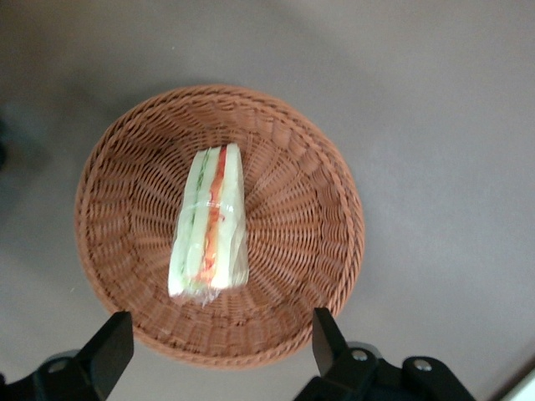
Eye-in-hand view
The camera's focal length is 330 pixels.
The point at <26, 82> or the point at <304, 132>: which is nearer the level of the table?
point at <26, 82>
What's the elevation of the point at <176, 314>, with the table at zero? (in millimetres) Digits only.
20
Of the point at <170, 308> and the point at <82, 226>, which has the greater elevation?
point at <82, 226>
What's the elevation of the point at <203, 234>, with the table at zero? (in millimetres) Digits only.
104
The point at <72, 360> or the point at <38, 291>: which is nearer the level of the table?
point at <38, 291>
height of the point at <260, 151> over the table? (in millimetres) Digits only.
15
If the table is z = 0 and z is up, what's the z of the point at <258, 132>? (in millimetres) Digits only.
19
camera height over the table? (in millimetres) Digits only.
360
